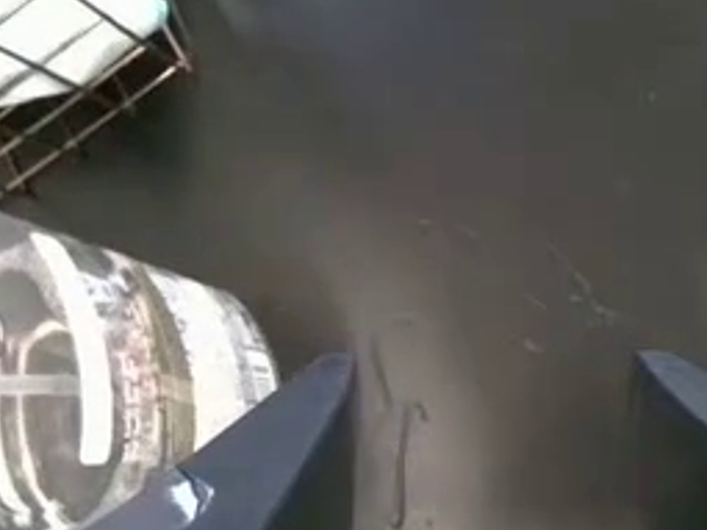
**Question:** If you measured straight from the spot at (x=550, y=45) to the spot at (x=361, y=478) with a ruler, what would you get?
**Answer:** roughly 15.7 cm

**Question:** I want to know how far the spot at (x=639, y=514) is from the camera.
**Answer:** Maybe 26.7 cm.

**Question:** Is the gap between the camera and the spot at (x=397, y=478) smaller than 10 cm? Answer yes or no.
**Answer:** No

**Question:** Can you tell how much farther the camera is from the spot at (x=275, y=98) than from the spot at (x=20, y=370)?
**Answer:** Something like 14.7 cm.

